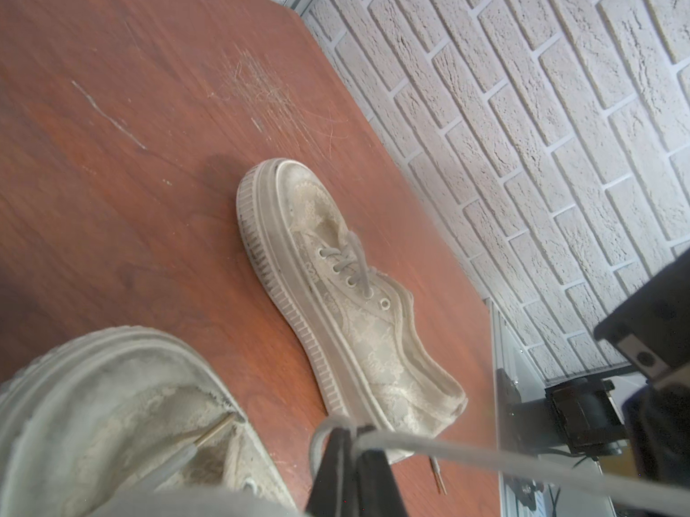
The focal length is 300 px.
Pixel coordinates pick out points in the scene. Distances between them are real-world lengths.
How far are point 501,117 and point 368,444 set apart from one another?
63.0cm

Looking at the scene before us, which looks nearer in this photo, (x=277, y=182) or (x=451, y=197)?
(x=277, y=182)

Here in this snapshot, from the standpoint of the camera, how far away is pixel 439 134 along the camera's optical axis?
24.06 inches

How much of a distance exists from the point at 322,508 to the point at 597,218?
714 millimetres

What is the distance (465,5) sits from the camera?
518 millimetres

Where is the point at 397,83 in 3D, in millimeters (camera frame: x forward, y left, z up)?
(603, -105, 325)

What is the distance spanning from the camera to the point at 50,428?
0.305 feet

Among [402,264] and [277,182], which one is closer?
[277,182]

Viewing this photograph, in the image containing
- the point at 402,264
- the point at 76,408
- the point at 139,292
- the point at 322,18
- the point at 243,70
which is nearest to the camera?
the point at 76,408

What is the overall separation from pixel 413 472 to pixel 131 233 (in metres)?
0.285

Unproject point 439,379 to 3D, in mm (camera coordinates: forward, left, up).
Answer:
(223, -72, -86)

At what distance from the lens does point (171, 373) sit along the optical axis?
12.2cm

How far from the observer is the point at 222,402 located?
13.4 cm

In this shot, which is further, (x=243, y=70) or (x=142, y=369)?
(x=243, y=70)

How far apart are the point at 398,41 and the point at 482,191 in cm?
31.8

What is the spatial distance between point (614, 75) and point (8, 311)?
740mm

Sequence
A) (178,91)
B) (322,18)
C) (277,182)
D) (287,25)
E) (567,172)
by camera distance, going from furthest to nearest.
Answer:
(322,18) > (567,172) > (287,25) > (178,91) > (277,182)

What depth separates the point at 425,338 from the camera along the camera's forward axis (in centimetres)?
38.7

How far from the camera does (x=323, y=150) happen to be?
413 mm

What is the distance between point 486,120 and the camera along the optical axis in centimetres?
57.0

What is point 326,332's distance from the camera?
0.219 m

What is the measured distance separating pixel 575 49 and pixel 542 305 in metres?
0.469

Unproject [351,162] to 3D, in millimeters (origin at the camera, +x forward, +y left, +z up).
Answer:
(462, -10, 136)
